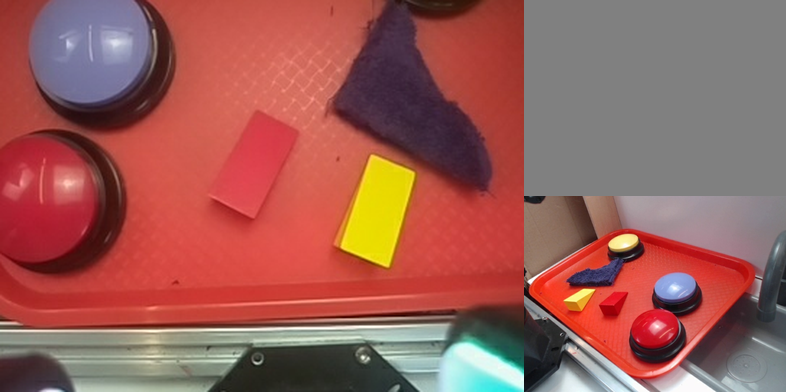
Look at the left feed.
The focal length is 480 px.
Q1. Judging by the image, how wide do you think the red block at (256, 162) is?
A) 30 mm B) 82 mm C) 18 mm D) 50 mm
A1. A)

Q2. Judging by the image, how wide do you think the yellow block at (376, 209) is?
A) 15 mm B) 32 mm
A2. B)

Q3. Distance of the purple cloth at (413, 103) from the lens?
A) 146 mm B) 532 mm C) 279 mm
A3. C)

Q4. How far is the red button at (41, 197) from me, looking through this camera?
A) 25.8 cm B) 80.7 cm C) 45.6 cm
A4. A)

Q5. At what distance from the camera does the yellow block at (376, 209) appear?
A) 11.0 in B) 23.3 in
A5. A)

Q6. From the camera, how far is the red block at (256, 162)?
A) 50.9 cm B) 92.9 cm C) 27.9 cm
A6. C)

